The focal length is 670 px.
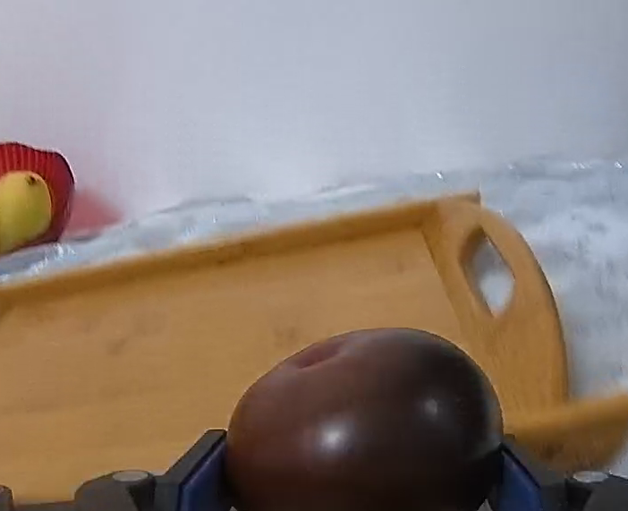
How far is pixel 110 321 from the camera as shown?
0.395 meters

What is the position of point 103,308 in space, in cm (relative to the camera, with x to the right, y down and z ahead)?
(-13.8, 3.3, 41.9)

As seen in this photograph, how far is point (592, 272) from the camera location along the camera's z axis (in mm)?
345

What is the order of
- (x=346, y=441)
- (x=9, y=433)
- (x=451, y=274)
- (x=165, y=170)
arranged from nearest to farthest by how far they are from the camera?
(x=346, y=441)
(x=9, y=433)
(x=451, y=274)
(x=165, y=170)

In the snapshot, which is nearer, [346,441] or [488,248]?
[346,441]

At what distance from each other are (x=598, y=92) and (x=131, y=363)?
62.5 centimetres

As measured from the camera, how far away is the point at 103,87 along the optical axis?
76.3cm

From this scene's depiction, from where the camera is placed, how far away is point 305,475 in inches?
4.36

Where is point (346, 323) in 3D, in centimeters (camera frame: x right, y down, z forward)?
(1.6, 3.4, 32.9)

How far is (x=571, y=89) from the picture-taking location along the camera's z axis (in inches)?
28.40

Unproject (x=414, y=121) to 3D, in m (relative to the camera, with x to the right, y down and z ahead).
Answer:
(0.114, -0.155, 0.751)

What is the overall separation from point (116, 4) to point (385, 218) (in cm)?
49.1

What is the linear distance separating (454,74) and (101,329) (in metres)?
0.512

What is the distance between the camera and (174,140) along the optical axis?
0.780 meters

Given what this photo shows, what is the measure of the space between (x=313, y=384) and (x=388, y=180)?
643 mm

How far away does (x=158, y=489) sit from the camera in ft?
0.334

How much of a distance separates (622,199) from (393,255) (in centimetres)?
20.1

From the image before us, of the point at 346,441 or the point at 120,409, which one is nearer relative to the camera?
the point at 346,441

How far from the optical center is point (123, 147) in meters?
0.787

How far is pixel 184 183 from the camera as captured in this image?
79.6 cm

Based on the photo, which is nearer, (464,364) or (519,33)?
(464,364)

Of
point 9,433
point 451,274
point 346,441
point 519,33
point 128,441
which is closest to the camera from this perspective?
point 346,441

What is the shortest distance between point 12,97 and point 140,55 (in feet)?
0.608
